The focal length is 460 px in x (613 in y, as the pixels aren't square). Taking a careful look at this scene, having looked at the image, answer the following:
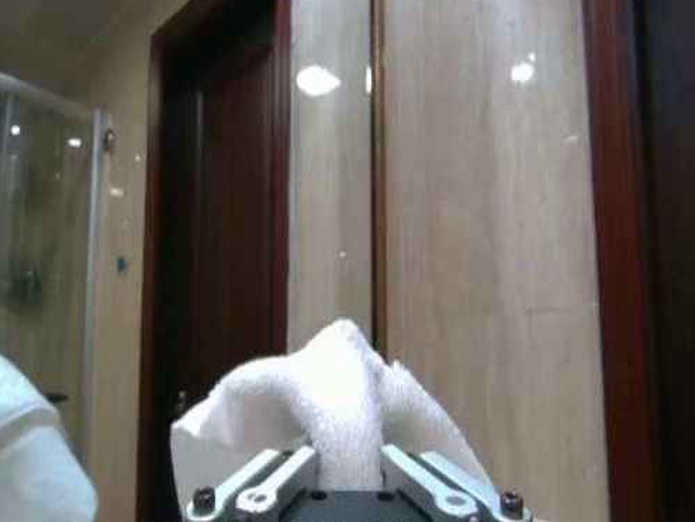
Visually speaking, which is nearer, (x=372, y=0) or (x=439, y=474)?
(x=439, y=474)

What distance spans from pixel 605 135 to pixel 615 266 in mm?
172

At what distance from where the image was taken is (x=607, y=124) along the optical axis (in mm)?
826

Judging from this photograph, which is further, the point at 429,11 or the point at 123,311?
the point at 123,311

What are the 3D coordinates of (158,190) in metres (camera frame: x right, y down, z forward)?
(-0.745, -0.207, 1.763)

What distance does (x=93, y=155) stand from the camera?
6.810 feet

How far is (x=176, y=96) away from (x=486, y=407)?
5.100 feet

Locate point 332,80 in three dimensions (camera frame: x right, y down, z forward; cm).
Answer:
(-4.3, -36.7, 126.7)

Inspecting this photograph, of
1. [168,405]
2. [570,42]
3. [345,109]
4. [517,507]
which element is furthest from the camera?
[168,405]

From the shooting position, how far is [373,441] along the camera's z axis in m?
0.186

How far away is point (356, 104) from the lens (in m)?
1.208

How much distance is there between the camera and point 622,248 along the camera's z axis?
791 mm

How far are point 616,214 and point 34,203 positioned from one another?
7.111ft

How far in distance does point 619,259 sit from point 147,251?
1.551 meters

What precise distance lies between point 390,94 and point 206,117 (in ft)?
3.106

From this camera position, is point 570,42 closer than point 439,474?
No

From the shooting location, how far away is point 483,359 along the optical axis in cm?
93.9

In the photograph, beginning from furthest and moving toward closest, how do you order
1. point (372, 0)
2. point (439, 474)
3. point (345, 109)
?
point (345, 109) > point (372, 0) > point (439, 474)

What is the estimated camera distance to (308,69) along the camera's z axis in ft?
4.354

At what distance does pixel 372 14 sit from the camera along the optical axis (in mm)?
1044

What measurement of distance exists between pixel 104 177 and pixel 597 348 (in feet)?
6.601

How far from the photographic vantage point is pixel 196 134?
1.835 metres

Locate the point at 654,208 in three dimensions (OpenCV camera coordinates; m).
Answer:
(0.551, -0.069, 0.862)
